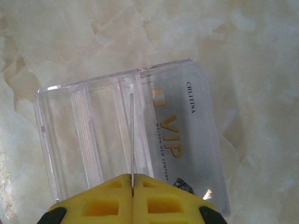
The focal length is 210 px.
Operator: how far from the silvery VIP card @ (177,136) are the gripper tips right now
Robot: Distance from the fingertips to the silvery VIP card @ (177,136): 4.8 cm.
